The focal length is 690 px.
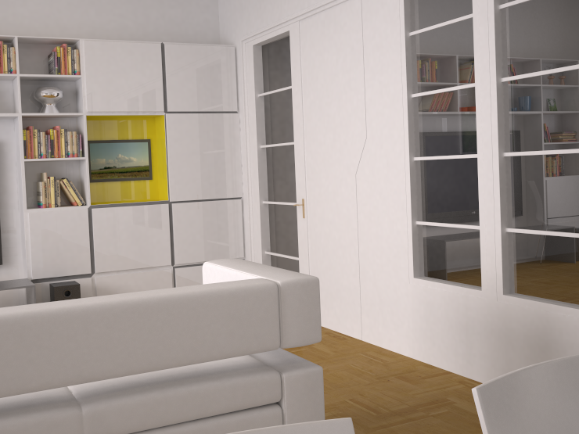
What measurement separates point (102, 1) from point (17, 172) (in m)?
1.79

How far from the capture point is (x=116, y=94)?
6.09m

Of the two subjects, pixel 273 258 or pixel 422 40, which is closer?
pixel 422 40

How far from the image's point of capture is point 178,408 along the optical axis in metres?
2.46

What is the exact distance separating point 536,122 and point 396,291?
5.12 feet

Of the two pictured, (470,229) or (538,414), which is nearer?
(538,414)

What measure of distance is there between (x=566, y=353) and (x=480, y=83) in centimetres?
149

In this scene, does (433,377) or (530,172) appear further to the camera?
(433,377)

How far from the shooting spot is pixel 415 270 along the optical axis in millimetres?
4533

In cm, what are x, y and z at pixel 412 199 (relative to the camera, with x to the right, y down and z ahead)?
(79, -11, 450)

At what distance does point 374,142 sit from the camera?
479cm

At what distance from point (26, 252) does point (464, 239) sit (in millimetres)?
3647

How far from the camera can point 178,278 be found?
6442 mm

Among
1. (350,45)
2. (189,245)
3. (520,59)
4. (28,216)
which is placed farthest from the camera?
(189,245)

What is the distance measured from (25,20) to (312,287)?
461 centimetres

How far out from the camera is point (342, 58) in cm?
505

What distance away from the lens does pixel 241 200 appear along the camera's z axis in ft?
22.0

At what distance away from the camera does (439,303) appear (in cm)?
433

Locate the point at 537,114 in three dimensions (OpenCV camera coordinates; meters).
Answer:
(1.27, -0.53, 3.61)

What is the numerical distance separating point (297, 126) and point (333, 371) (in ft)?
7.11

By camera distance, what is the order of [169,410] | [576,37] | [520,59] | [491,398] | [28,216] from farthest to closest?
[28,216] > [520,59] > [576,37] > [169,410] > [491,398]

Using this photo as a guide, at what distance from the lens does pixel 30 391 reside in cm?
221

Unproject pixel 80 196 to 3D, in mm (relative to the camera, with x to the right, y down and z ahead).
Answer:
(-1846, -179, 6063)
